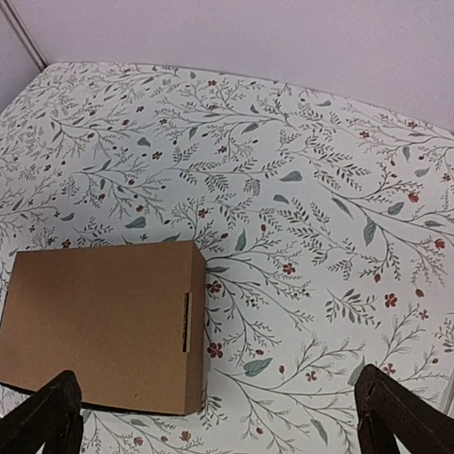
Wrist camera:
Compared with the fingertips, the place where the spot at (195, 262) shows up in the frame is higher.
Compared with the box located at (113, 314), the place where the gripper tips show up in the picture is lower.
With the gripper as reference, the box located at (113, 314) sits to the left.
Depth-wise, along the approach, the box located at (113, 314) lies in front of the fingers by 19 cm.
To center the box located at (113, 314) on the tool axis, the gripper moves 11 cm left and 13 cm down.
